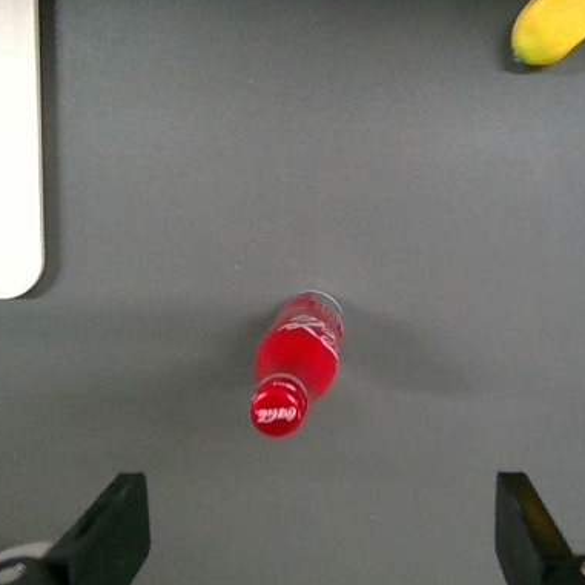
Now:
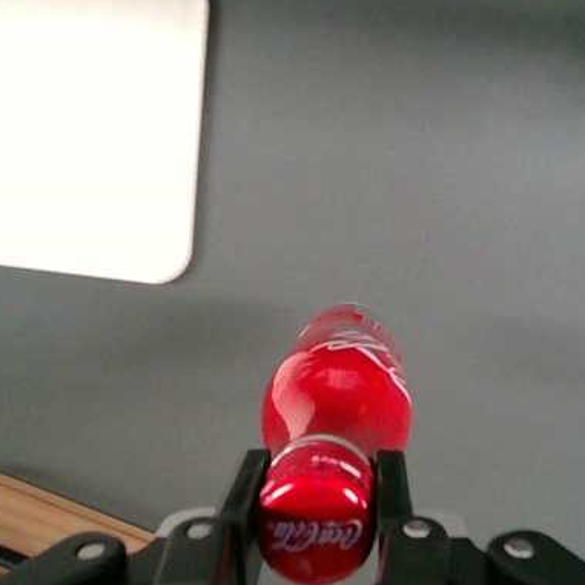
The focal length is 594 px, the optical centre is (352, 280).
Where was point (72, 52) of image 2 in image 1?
out of view
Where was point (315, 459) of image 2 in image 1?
moved
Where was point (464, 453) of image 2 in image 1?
[372, 474]
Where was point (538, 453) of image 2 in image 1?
[457, 471]
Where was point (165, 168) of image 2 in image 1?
[8, 170]
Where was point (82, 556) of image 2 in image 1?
on the gripper
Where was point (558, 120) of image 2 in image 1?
[442, 89]
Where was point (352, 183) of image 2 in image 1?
[216, 175]
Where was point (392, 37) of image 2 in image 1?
[245, 9]
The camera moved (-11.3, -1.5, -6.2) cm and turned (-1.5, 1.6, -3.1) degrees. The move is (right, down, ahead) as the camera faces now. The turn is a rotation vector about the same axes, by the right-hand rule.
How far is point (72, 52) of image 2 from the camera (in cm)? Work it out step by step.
Same point in image 1: out of view, so can't triangulate
Depth ≈ 48.8 cm
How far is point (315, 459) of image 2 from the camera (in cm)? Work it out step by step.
Same point in image 1: it moved, so can't triangulate
Depth ≈ 13.6 cm
